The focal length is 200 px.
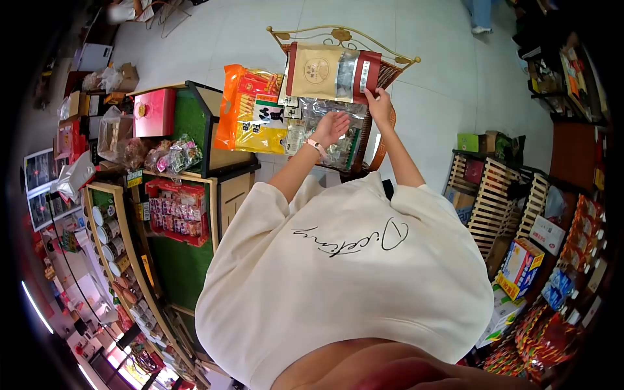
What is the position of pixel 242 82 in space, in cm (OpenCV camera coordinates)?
(-31.1, -47.0, 69.2)

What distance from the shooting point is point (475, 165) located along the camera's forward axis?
3.750 ft

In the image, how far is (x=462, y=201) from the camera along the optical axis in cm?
117.4

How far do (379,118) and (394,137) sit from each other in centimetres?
6.4

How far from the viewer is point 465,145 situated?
1.154m

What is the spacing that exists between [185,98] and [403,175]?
1174mm

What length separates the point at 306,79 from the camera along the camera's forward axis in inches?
22.28

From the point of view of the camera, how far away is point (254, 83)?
0.699 meters

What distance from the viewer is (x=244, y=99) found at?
2.386 feet

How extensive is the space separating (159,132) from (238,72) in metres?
0.609

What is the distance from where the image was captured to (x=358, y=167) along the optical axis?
1.055m

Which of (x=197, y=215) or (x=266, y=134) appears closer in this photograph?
(x=266, y=134)

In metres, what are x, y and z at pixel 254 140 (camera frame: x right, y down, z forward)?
(-0.273, -0.241, 0.818)

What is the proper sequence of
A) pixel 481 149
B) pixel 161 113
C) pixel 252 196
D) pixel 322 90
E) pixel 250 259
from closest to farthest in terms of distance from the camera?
pixel 250 259 → pixel 252 196 → pixel 322 90 → pixel 161 113 → pixel 481 149

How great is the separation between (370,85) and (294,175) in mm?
346

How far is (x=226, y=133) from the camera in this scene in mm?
797

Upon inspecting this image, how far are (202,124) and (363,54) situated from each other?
0.884 m

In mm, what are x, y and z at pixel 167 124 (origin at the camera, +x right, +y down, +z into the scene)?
(-872, -419, 866)

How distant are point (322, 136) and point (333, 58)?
0.274m

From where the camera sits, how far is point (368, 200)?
0.358 m

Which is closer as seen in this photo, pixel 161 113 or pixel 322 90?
pixel 322 90

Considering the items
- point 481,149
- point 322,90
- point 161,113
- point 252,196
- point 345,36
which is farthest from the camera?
point 481,149

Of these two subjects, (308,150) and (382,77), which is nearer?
(308,150)
